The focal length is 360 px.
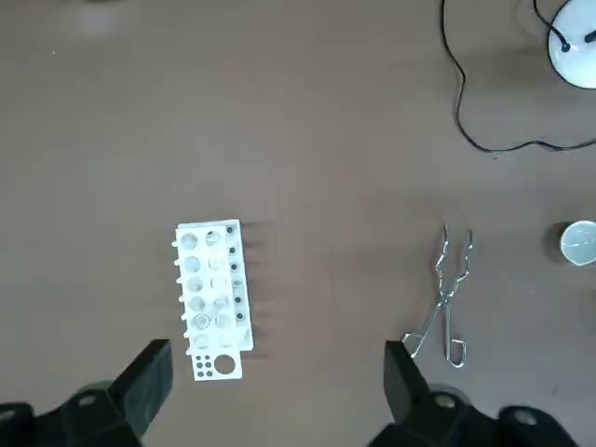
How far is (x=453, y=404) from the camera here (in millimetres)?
93

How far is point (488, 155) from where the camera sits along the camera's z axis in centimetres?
55.7

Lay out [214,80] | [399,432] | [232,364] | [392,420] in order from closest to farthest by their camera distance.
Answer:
1. [399,432]
2. [232,364]
3. [214,80]
4. [392,420]

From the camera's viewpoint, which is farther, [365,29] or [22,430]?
[365,29]

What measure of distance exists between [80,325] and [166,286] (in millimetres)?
173

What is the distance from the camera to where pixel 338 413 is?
0.620m

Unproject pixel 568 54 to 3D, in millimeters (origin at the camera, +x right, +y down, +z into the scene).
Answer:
(392, -254, 523)

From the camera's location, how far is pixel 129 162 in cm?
58.6

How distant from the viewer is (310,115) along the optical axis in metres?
0.563

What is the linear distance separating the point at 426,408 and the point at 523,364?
0.631m

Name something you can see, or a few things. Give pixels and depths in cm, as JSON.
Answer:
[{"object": "test-tube rack", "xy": [211, 298], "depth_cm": 50.5}]

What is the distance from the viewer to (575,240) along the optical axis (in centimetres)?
54.5

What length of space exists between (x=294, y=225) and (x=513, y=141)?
14.30 inches

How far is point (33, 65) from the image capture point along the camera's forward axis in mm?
575

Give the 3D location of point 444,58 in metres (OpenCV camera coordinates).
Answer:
(0.220, -0.258, 0.543)

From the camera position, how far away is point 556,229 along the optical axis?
0.565 metres

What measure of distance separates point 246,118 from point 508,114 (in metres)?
0.404

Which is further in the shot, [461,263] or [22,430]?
[461,263]
